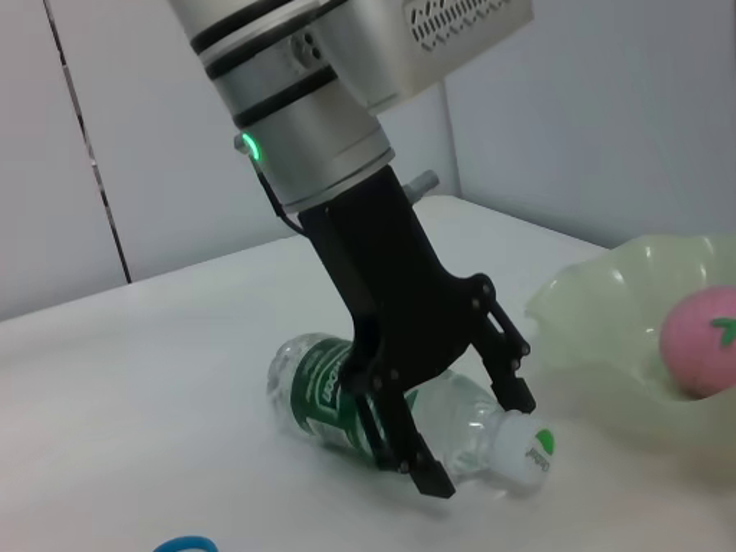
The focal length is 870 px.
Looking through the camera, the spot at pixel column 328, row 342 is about 516 millimetres away.
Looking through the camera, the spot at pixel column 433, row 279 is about 383 millimetres away.
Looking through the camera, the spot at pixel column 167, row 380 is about 642 millimetres away.
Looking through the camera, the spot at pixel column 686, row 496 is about 421 millimetres away.
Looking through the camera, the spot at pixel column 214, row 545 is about 443 millimetres away.
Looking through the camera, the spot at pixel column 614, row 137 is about 713 millimetres away.
